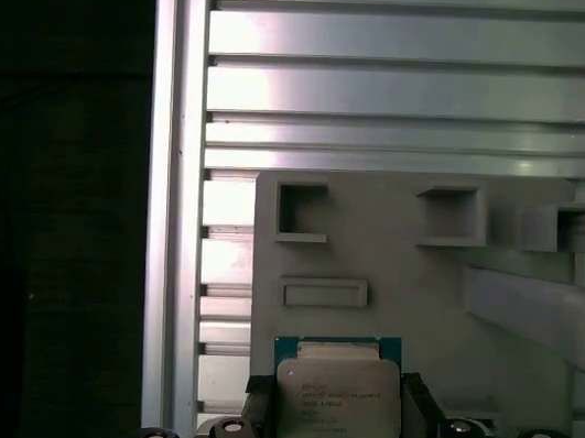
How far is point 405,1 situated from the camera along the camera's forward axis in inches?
11.95

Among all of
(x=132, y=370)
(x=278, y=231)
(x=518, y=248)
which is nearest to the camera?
(x=278, y=231)

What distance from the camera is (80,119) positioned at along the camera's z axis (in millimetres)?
1170

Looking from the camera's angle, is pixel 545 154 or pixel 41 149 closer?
pixel 545 154

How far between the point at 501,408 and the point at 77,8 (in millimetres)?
1329

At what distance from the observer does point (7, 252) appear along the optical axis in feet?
3.834

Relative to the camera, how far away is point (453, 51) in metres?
0.301

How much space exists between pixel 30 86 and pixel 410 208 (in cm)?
118.2

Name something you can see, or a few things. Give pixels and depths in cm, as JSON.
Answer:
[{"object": "cpu", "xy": [337, 408], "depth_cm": 14.8}, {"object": "grey fixture", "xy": [401, 272], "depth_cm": 29.1}]

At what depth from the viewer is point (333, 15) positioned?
305 millimetres

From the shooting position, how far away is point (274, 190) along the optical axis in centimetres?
25.5

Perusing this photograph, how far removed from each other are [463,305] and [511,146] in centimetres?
11.6

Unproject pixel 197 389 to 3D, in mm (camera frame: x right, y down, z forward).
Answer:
(-65, 117, 303)

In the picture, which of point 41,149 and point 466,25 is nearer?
point 466,25

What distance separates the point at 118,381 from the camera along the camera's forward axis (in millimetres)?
1140

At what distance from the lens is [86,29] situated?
3.847ft

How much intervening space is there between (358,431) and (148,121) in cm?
114.0

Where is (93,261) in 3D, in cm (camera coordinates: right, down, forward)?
(-51.9, 11.1, 115.8)
